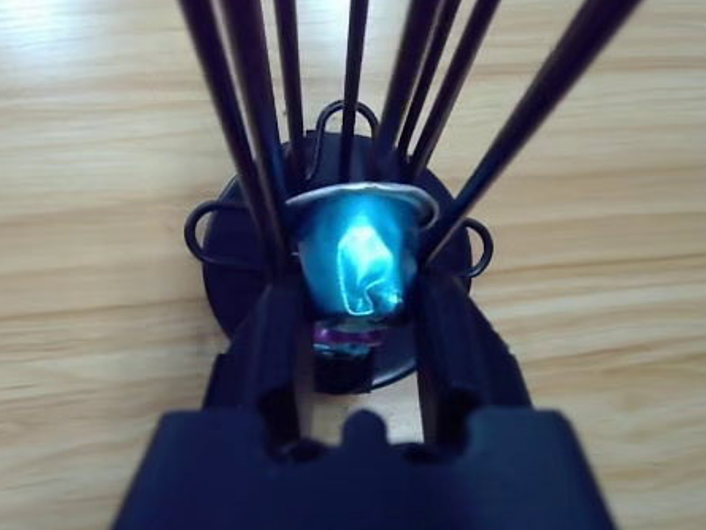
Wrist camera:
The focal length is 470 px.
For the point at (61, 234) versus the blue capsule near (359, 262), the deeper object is the point at (61, 234).
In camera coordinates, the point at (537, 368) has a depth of 7.7 in.
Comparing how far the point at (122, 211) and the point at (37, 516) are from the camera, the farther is the point at (122, 211).
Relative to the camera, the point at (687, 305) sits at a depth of 8.2 in.
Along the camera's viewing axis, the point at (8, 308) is 7.3 in out.
